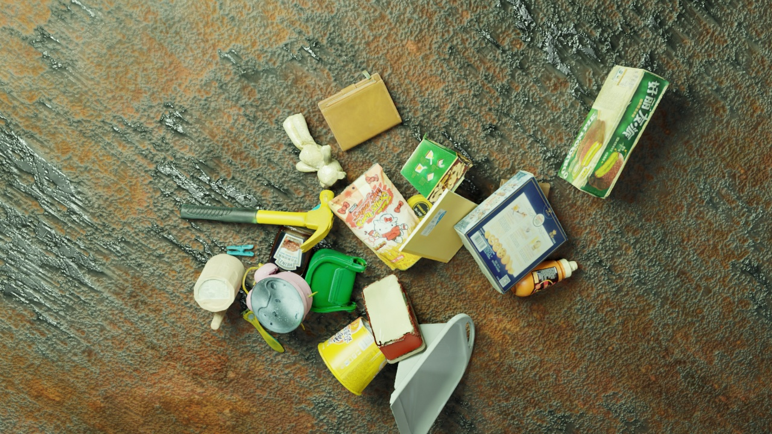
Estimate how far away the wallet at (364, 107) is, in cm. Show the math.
Opposite edges: (329, 127), (391, 96)
Physical size ≈ 13.2 cm
Size in the image = √((391 - 329)² + (127 - 96)²) = 69 px
Focal length ≈ 550 px
Distance from the camera = focal length · physical size / size in the image = 550 · 13.2 / 69 = 105.2 cm
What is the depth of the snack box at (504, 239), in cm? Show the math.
Opposite edges: (475, 260), (548, 199)
Physical size ≈ 19.0 cm
Size in the image = √((548 - 475)² + (260 - 199)²) = 95 px
Distance from the camera = focal length · physical size / size in the image = 550 · 19.0 / 95 = 110.0 cm
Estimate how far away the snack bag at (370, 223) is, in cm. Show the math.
Opposite edges: (351, 183), (415, 263)
Physical size ≈ 20.3 cm
Size in the image = √((415 - 351)² + (263 - 183)²) = 102 px
Distance from the camera = focal length · physical size / size in the image = 550 · 20.3 / 102 = 109.5 cm
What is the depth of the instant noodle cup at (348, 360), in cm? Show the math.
Opposite edges: (325, 340), (361, 394)
Physical size ≈ 13.7 cm
Size in the image = √((361 - 325)² + (394 - 340)²) = 65 px
Distance from the camera = focal length · physical size / size in the image = 550 · 13.7 / 65 = 115.9 cm
